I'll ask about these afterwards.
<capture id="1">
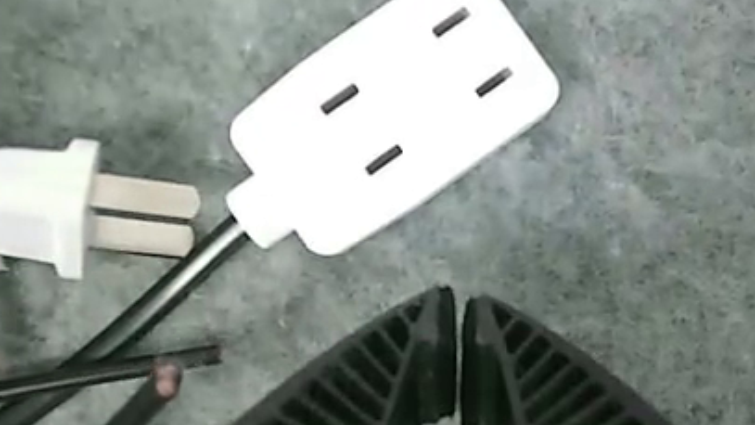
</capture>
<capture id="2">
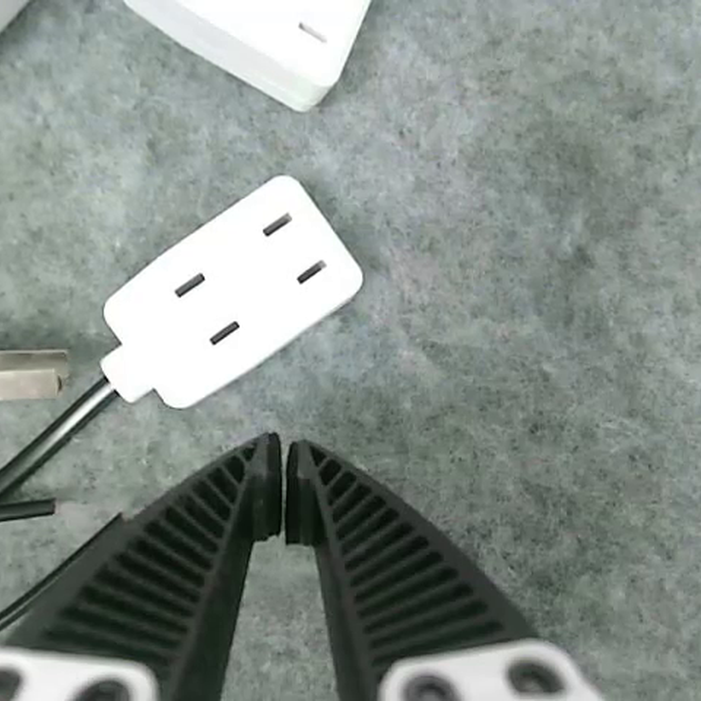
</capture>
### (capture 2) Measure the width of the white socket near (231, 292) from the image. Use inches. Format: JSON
{"result_in": 1.2}

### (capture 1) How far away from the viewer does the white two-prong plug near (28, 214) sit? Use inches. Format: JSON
{"result_in": 5.0}

